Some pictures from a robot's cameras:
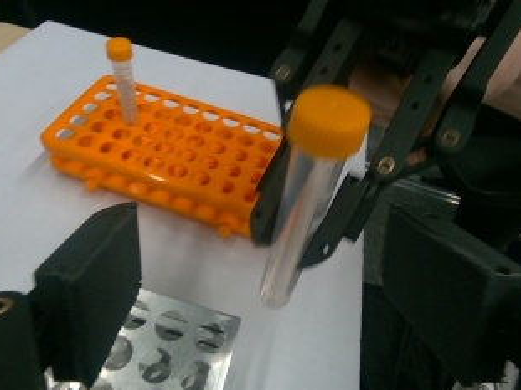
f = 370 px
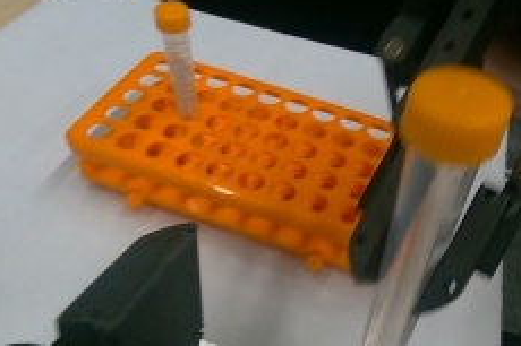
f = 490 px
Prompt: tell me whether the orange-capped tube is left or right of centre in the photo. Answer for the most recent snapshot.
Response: Left

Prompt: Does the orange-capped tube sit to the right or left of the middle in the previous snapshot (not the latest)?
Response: Left

